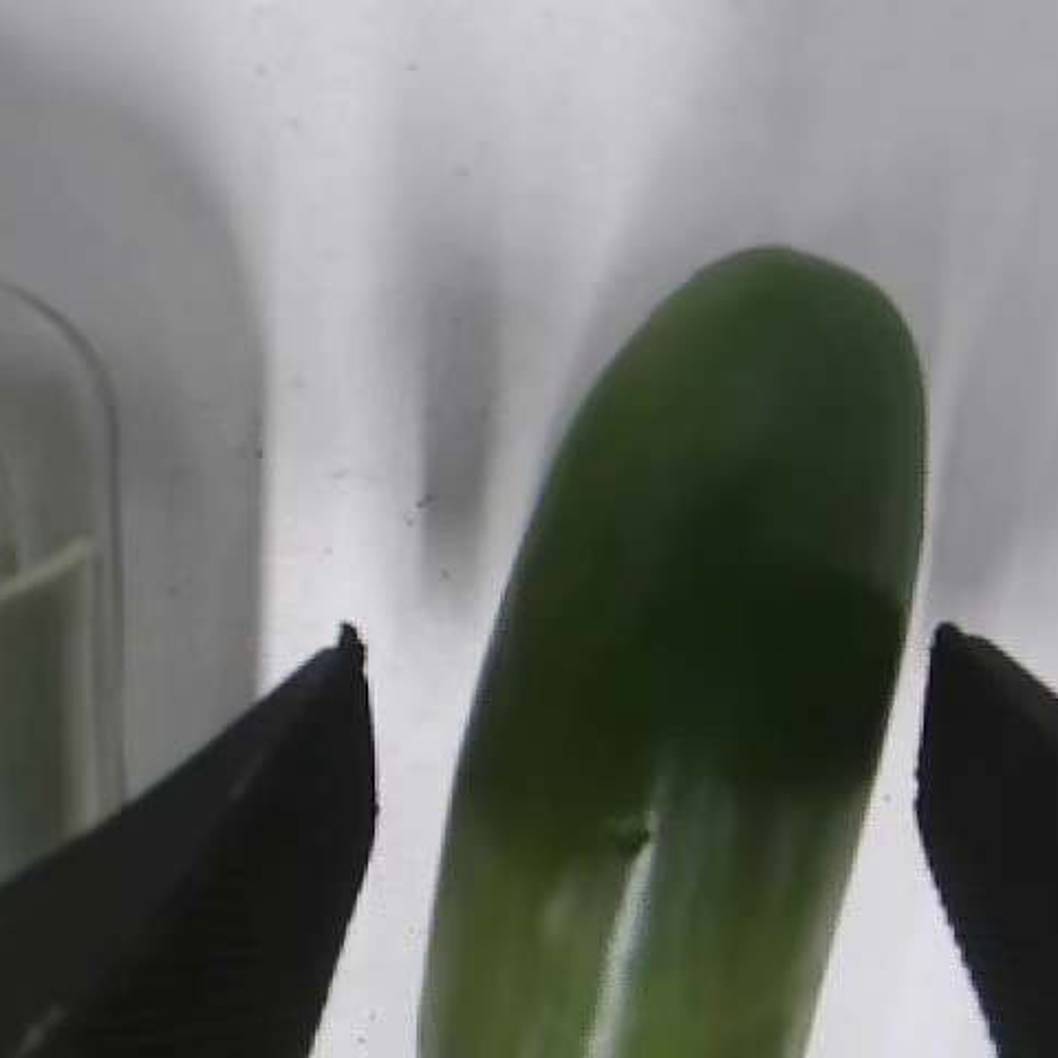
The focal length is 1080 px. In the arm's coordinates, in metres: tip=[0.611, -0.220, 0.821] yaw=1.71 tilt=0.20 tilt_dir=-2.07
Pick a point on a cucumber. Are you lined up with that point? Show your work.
Cucumber: at (684, 706)
Spot straight below the gripper: (645, 715)
Error right in the image: about 0.005 m
Error up in the image: about 0.004 m
Image right, in the arm's axes = (cos(yaw), sin(yaw)) = (cos(1.71), sin(1.71)) = (-0.139, 0.990)
Image up, in the arm's axes = (-sin(yaw), cos(yaw)) = (-0.990, -0.139)
Move = error right * image right + error up * image up = 0.005 * (-0.139, 0.990) + 0.004 * (-0.990, -0.139) = (-0.005, 0.004) m
Target = tip + move = (0.611, -0.220) + (-0.005, 0.004) = (0.606, -0.216) m
Distance to move = sqrt((-0.005)^2 + 0.004^2) = 0.006 m
Lined up (within 0.02 m)? 0.006 < 0.02, so yes
